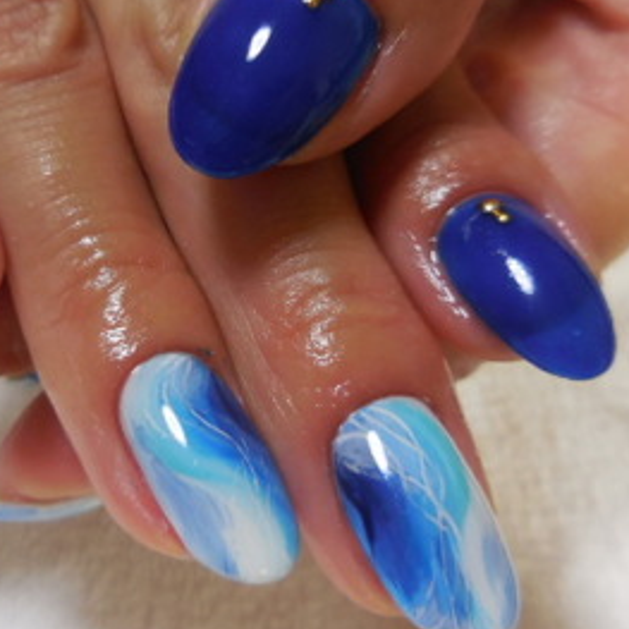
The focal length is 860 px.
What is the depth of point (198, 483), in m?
0.086
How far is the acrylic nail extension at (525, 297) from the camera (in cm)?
9.3
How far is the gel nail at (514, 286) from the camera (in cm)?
9.3
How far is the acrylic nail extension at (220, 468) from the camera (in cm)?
8.9
